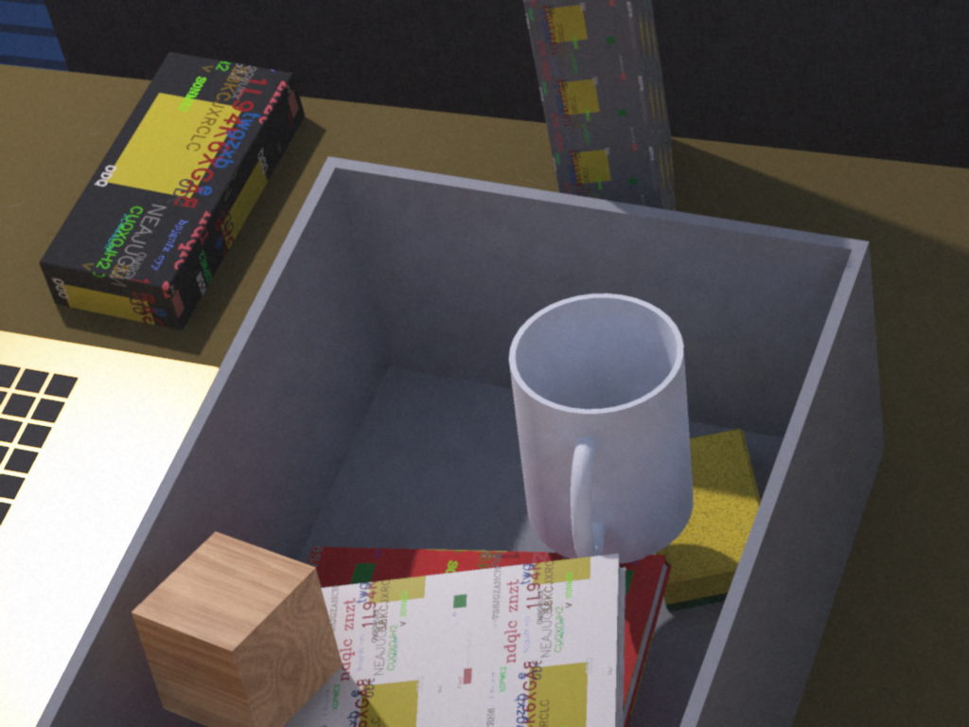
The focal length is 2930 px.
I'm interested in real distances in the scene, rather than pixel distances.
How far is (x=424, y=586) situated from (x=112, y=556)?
10.52 inches

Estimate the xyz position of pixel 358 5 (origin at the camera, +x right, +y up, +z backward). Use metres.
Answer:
(-0.092, 0.262, -2.143)

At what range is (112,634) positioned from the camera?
1413 mm

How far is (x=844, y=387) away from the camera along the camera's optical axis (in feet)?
4.882

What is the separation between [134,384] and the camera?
1710mm

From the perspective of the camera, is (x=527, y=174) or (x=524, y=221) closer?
(x=524, y=221)

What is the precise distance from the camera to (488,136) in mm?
1815

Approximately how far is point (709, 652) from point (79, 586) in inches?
16.97

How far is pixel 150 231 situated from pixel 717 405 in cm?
36.7

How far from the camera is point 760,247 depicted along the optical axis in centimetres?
150.6

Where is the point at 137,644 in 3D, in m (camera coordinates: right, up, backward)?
(-0.171, -0.138, -1.442)

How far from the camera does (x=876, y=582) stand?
1.556m

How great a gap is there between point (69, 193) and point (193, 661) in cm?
54.3

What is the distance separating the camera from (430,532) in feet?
5.309

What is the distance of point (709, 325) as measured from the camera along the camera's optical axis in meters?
1.569

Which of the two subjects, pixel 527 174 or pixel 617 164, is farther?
pixel 527 174

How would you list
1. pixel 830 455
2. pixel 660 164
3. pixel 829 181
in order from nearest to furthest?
1. pixel 830 455
2. pixel 660 164
3. pixel 829 181

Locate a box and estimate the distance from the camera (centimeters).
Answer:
[173, 190], 177.0 centimeters
